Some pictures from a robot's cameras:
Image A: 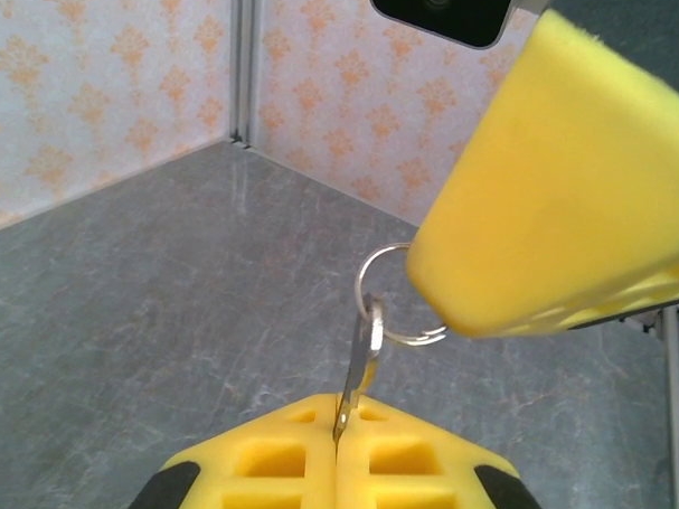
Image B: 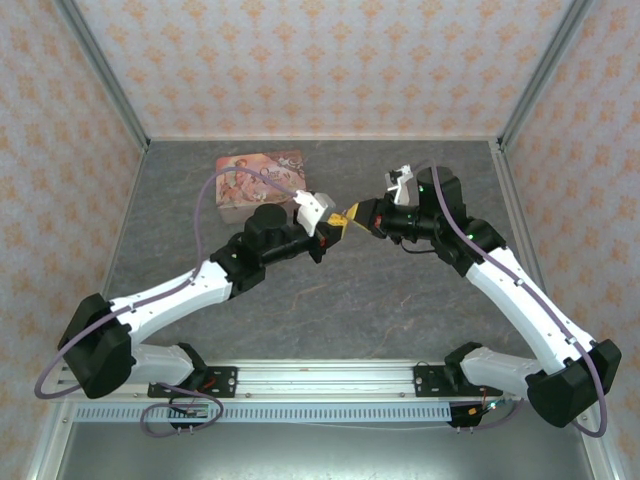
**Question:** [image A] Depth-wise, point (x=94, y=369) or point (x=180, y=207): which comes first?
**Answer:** Point (x=94, y=369).

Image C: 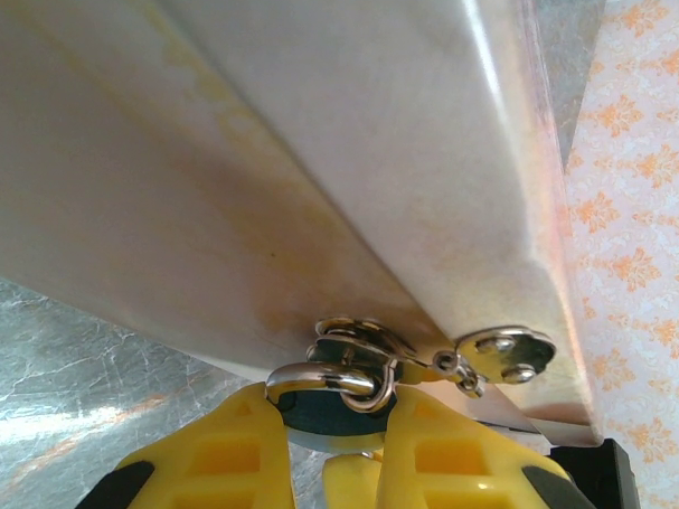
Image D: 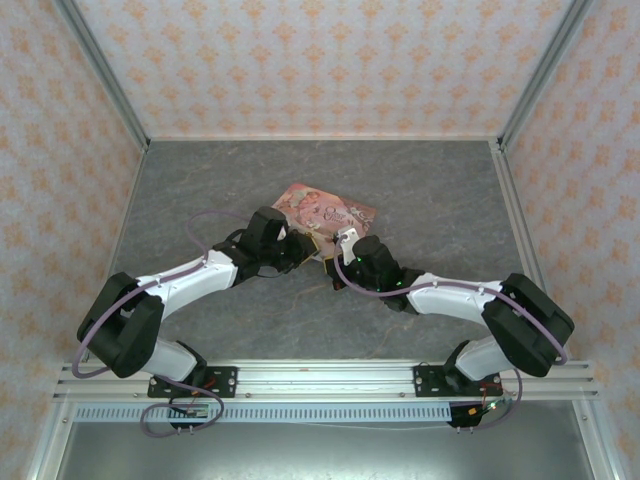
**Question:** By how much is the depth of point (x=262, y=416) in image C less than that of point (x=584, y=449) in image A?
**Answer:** 31.8 cm.

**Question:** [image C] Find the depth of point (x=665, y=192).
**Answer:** 59.1 cm.

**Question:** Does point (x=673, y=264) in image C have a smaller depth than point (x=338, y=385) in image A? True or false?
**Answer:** False.

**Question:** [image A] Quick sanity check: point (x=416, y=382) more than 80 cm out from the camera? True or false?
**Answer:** False.

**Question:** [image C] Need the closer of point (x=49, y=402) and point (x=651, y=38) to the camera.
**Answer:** Point (x=49, y=402).

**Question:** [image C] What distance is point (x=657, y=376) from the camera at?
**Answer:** 57.6 cm.

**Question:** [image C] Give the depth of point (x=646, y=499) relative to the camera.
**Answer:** 57.1 cm.

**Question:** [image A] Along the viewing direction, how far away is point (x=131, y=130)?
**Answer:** 63.1 cm.

